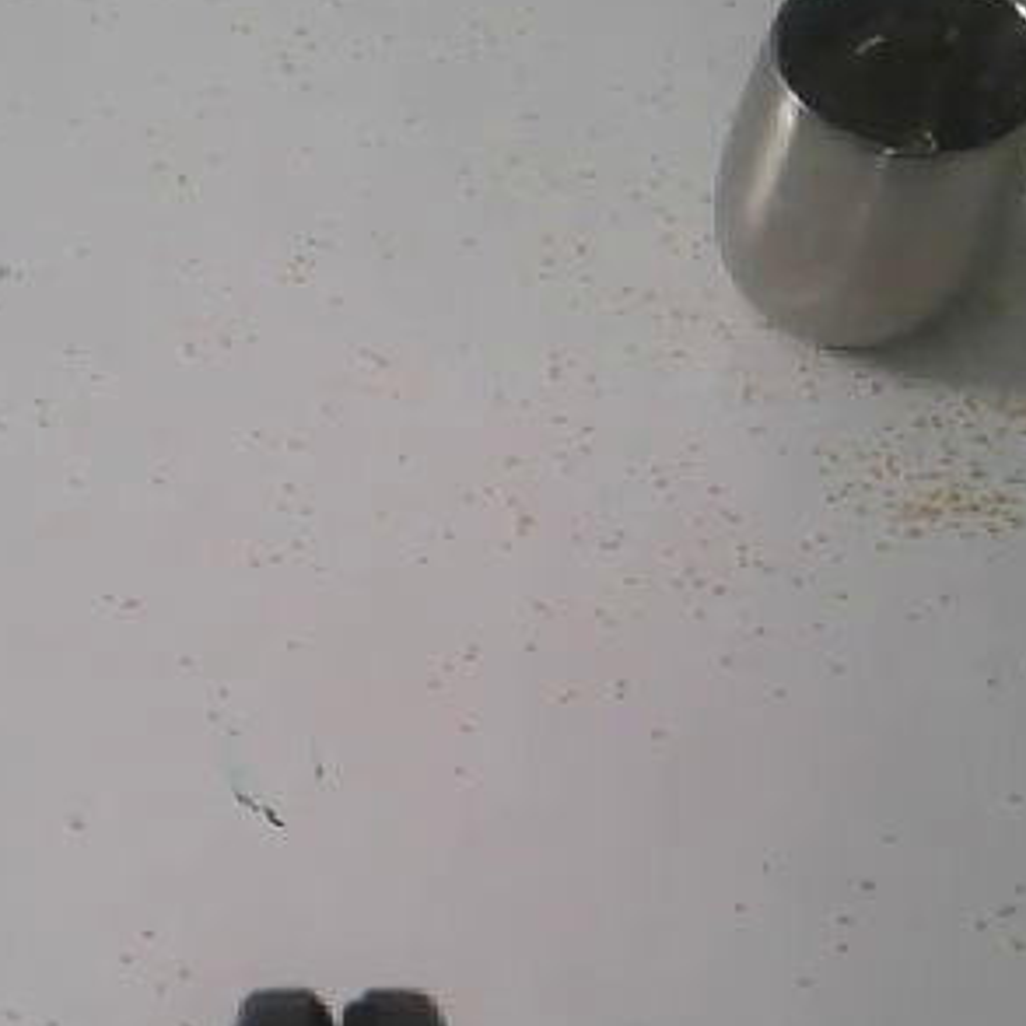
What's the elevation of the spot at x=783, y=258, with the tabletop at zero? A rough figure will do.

roughly 3 centimeters

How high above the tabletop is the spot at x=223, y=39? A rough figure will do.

roughly 0 centimeters

